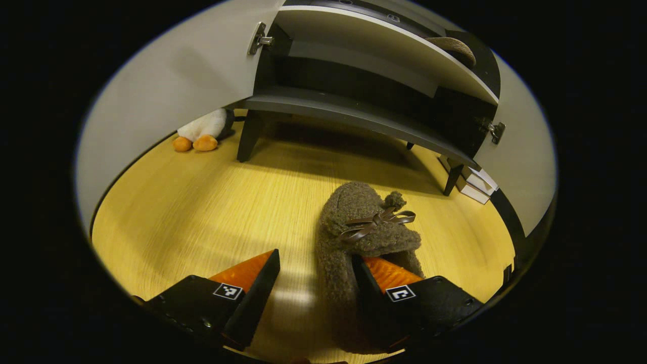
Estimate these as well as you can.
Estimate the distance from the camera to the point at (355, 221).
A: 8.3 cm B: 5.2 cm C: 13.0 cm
C
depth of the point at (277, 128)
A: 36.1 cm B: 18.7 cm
A
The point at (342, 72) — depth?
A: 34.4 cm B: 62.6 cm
A
